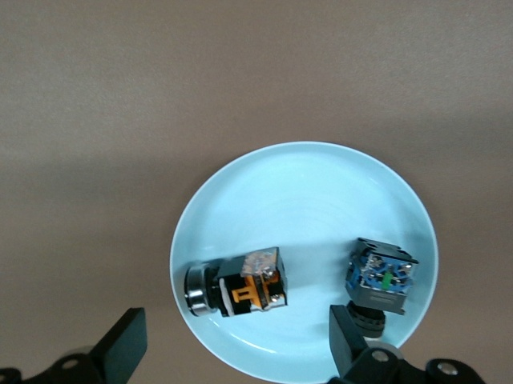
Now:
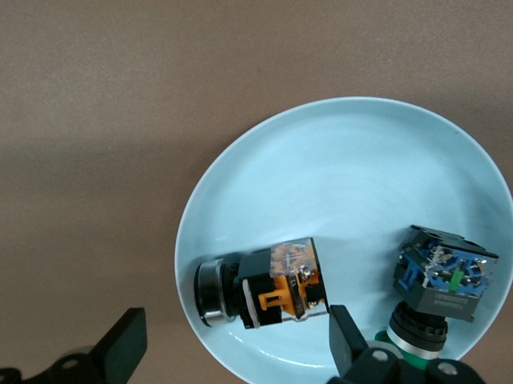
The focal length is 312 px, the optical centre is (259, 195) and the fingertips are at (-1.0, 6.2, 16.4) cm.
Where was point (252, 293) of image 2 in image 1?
[227, 289]
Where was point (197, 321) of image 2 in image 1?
[187, 312]
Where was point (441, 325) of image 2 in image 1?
[379, 317]
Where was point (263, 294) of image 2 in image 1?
[236, 290]
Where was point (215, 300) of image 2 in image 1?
[200, 295]
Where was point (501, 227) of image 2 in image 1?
[425, 239]
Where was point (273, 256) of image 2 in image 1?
[246, 261]
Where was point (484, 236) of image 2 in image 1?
[415, 246]
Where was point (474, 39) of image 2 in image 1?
[397, 95]
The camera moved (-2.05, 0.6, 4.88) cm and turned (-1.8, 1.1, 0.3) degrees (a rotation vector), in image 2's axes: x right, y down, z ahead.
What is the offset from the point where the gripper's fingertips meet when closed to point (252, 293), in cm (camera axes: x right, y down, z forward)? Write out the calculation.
In image 1: (227, 289)
Lens distortion: small
With the camera's turn undone = (227, 289) rotated by (1.8, -1.1, -0.3) degrees = (222, 279)
Parallax in x = 222 − 252 = -30 px
Pixels from centre = 222 − 259 = -37 px
Depth = (focal length × move right − pixels from centre × move ahead) / parallax = (312 × (-2.05) − (-37) × 4.88) / (-30) = (-639.6 − (-180.56)) / (-30) = -459.04 / (-30) = 15.3 cm
Right of the camera = (x − centre x) × depth / focal length = (252 − 259) × 15.3 / 312 = -0.3 cm
Down from the camera = (y − centre y) × depth / focal length = (293 − 195) × 15.3 / 312 = 4.8 cm
From the fingertips = (right, down, depth) − fingertips = (-0.3, 4.8, 15.3) − (-1.0, 6.2, 16.4) = (0.7, -1.4, -1.1) cm
Would the fingertips close on that exact spot? maybe
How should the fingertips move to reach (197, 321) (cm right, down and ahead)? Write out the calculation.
In image 1: (187, 312)
Lens distortion: small
With the camera's turn undone = (187, 312) rotated by (1.8, -1.1, -0.3) degrees = (182, 302)
Parallax in y = 302 − 321 = -19 px
Pixels from centre = 302 − 195 = 107 px
Depth = (focal length × move down − pixels from centre × move ahead) / parallax = (312 × 0.6 − 107 × 4.88) / (-19) = (187.2 − 522.16) / (-19) = -334.96 / (-19) = 17.6 cm
Right of the camera = (x − centre x) × depth / focal length = (197 − 259) × 17.6 / 312 = -3.5 cm
Down from the camera = (y − centre y) × depth / focal length = (321 − 195) × 17.6 / 312 = 7.1 cm
From the fingertips = (right, down, depth) − fingertips = (-3.5, 7.1, 17.6) − (-1.0, 6.2, 16.4) = (-2.5, 0.9, 1.2) cm
Would the fingertips close on that exact spot? maybe
